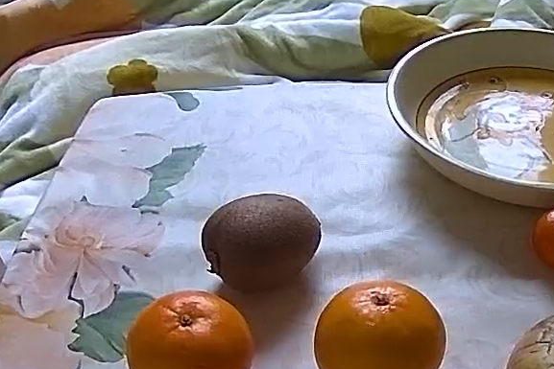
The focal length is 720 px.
To tow the cream bowl @ column 461, row 54 closer to the centre of the photo, which side of it should the rope be tied to, left or right? Answer: left
Is the cream bowl @ column 461, row 54 most distant from the right or left edge of the photo? Answer: left
